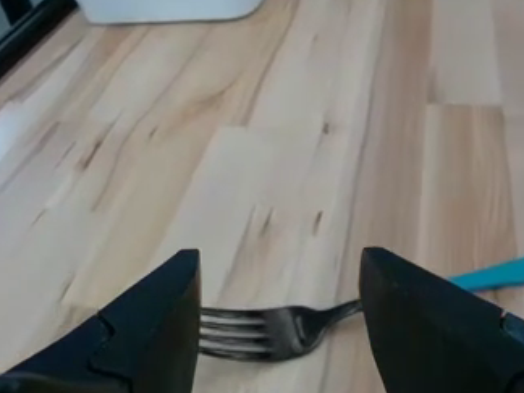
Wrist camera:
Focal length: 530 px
How far ahead, along the approach direction, is the lone fork at (253,330) from the gripper fingers? Tell me briefly.
=> 10.0 centimetres.
Where do I need to move, side to side and up and down, to be pointing at the lone fork at (253,330)? Tell me briefly.
=> 0.2 centimetres left and 8.7 centimetres down in the tool frame.
